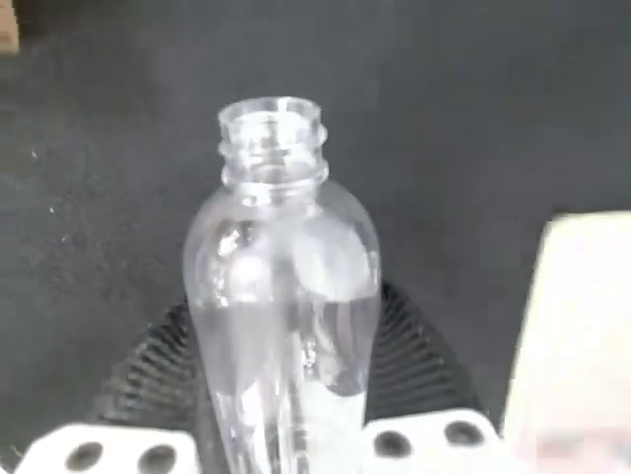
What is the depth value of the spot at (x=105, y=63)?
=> About 5.9 in.
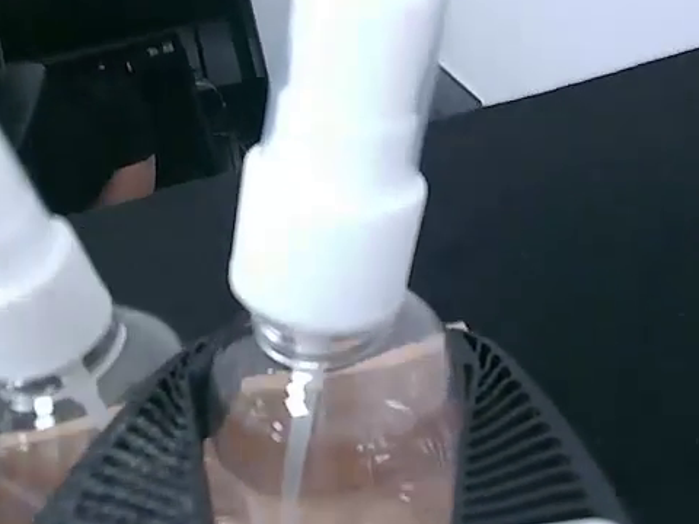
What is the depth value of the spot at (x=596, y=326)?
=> About 8.5 in.
